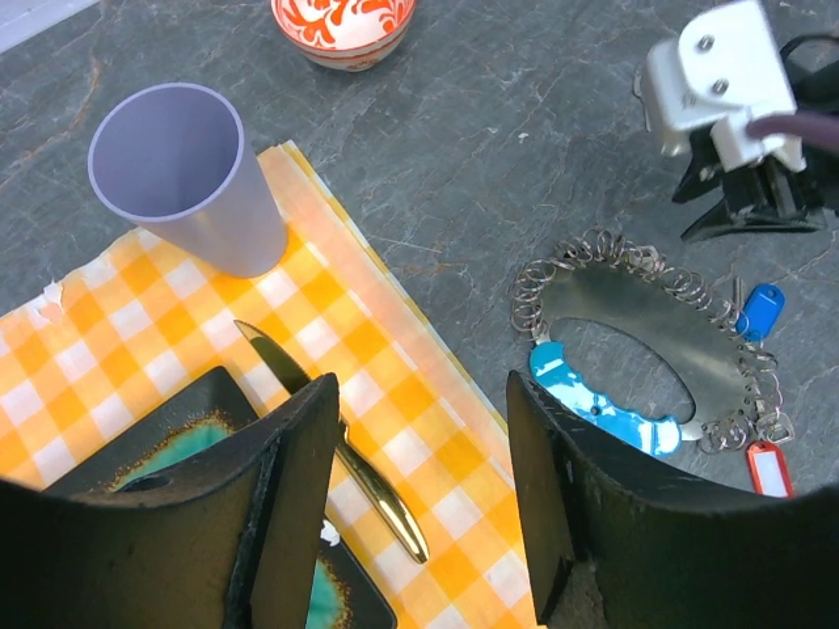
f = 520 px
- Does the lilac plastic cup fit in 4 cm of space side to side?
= No
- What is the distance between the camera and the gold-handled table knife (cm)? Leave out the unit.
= 34.5
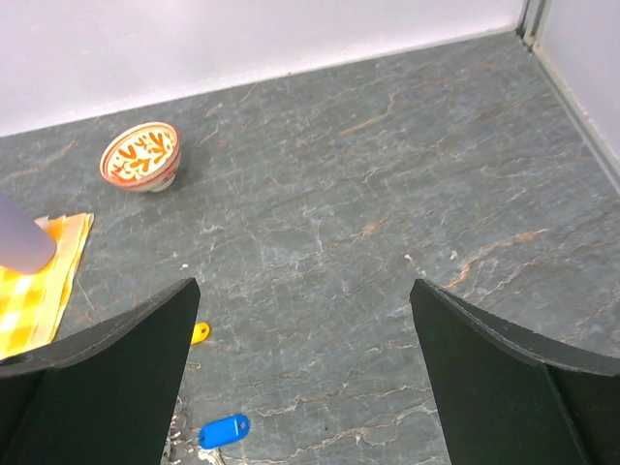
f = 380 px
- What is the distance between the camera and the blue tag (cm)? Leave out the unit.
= 35.1
